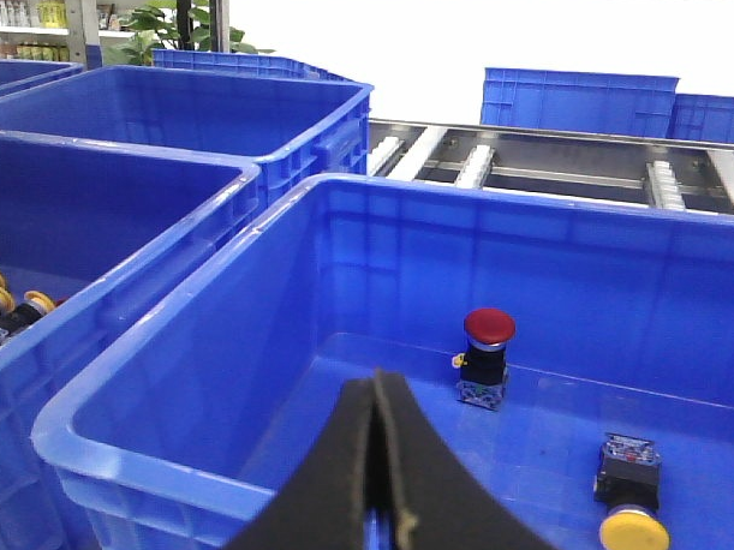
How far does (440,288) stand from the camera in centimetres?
48.0

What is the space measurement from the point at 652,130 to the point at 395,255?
0.757 m

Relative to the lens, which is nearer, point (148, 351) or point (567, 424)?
point (148, 351)

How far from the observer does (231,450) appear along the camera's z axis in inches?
15.35

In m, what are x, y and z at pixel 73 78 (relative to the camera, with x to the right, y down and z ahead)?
(-0.392, -0.263, 0.791)

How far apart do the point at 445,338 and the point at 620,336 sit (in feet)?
0.450

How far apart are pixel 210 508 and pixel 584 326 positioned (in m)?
0.332

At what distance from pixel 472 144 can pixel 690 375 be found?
610 mm

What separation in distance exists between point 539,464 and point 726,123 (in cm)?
96.6

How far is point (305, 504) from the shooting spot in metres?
0.074

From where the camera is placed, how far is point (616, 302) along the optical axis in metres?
0.437

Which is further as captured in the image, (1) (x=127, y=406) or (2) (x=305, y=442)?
(2) (x=305, y=442)

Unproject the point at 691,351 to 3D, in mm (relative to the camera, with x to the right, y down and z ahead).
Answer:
(240, 56, 439)

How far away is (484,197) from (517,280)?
7.2cm

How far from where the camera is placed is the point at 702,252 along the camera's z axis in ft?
1.311

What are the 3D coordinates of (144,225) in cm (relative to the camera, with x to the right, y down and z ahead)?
(-20.6, -4.6, 54.8)

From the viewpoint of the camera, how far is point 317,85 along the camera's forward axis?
2.530 feet

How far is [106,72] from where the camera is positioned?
0.844 meters

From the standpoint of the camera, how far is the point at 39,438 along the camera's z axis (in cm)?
23.5

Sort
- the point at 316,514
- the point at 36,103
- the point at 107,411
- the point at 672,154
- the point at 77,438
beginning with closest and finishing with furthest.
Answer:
the point at 316,514 → the point at 77,438 → the point at 107,411 → the point at 36,103 → the point at 672,154

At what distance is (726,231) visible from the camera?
38.8 centimetres

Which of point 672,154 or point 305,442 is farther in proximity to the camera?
point 672,154

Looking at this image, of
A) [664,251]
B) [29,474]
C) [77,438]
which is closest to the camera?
[77,438]
